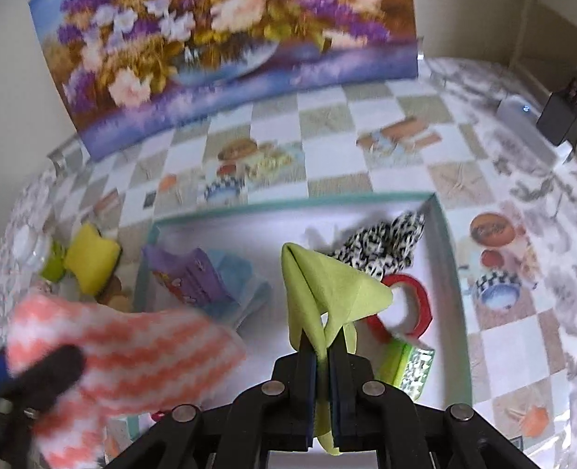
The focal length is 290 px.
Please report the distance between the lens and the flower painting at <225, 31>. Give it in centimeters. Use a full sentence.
The distance from the camera to the flower painting at <225, 31> is 32.1 centimeters.

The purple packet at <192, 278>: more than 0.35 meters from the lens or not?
no

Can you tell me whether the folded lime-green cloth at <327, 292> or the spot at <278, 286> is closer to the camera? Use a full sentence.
Out of the folded lime-green cloth at <327, 292> and the spot at <278, 286>, closest to the camera is the folded lime-green cloth at <327, 292>.

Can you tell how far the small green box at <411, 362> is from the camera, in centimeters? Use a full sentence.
The camera sees the small green box at <411, 362> at a depth of 14.6 centimeters.

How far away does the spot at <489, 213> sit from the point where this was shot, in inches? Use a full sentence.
The spot at <489, 213> sits 9.4 inches from the camera.

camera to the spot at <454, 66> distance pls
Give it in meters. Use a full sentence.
Measured from the camera, the spot at <454, 66> is 0.365 meters away.

